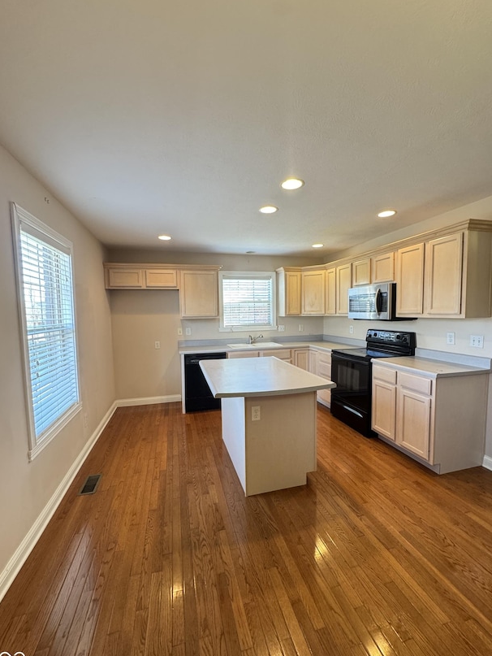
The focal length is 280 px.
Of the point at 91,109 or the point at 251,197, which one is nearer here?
the point at 91,109

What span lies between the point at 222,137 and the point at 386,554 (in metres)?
2.71

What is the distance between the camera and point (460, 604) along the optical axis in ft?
4.68

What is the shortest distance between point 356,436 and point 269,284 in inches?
118

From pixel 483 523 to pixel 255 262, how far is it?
172 inches

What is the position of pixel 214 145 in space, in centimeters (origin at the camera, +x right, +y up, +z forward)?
(-19, 112, 178)

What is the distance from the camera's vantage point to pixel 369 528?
194 cm

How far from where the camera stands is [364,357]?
11.3 feet

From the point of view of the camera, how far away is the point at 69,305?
9.09ft

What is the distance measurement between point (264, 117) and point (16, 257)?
1756 millimetres

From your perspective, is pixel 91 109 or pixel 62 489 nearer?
pixel 91 109

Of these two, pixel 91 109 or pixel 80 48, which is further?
pixel 91 109

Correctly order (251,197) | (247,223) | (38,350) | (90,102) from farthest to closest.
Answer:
(247,223) → (251,197) → (38,350) → (90,102)

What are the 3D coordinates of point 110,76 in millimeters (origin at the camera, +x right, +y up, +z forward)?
(-586, 1083, 1240)

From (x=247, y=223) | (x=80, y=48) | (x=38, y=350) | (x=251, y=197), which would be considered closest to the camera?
(x=80, y=48)

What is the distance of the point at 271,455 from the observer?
2.36 meters

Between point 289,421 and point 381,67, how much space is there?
88.1 inches

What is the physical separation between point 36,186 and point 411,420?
383 cm

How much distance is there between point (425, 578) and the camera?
5.16 ft

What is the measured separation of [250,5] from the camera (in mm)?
970

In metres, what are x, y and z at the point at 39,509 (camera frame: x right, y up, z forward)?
(-1.46, -1.29, 1.99)

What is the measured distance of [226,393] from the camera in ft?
6.74

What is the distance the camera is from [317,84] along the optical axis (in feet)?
4.30
